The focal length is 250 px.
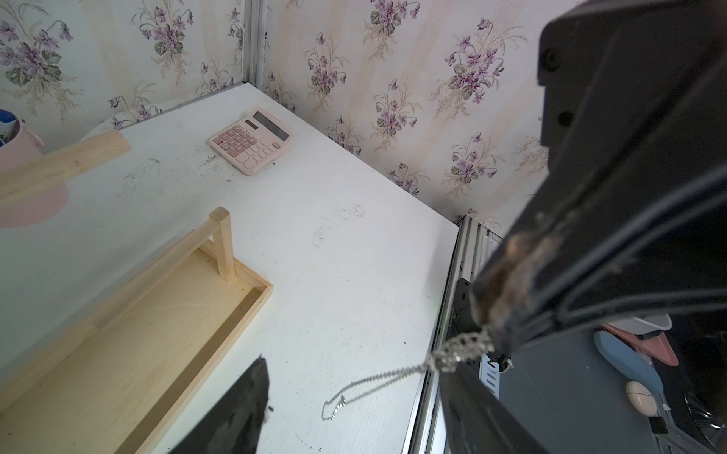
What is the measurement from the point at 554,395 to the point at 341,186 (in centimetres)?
59.6

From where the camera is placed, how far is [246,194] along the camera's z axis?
1.670ft

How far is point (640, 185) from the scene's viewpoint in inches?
1.79

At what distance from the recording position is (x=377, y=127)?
2.298 feet

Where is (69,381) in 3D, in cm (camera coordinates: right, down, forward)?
(-32.3, 16.5, 28.4)

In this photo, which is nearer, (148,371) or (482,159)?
(148,371)

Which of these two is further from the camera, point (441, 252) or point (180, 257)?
point (441, 252)

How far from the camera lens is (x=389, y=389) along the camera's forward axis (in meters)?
0.403

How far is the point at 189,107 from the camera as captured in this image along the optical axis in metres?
0.585

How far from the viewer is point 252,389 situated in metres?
0.079

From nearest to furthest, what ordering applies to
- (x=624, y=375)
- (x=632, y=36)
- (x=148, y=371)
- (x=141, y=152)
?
(x=632, y=36) < (x=148, y=371) < (x=141, y=152) < (x=624, y=375)

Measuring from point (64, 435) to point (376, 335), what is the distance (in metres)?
0.380

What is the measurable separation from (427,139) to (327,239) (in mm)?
366

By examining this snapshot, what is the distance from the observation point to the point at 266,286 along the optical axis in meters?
0.390

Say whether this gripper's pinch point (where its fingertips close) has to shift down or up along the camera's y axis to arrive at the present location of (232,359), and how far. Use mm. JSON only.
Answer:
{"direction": "down", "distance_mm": 125}

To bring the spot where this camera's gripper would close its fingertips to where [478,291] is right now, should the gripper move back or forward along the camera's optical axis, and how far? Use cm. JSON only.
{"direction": "back", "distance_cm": 4.0}

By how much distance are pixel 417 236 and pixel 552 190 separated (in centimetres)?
57.2

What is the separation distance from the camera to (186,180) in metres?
0.479

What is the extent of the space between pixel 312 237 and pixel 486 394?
454 millimetres

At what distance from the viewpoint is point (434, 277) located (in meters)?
0.563

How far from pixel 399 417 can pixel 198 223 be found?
44.0 centimetres

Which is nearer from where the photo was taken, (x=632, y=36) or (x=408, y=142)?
(x=632, y=36)

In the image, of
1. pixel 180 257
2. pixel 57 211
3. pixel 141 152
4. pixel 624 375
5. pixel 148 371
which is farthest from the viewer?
pixel 624 375

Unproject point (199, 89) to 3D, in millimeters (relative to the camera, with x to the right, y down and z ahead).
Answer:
(-400, -316, 640)

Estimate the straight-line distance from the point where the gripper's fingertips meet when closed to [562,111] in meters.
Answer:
0.119

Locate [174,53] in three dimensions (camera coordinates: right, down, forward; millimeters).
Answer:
(-395, -342, 546)

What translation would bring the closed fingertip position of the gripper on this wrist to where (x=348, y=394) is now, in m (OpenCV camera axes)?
(-0.015, 0.187, 0.283)
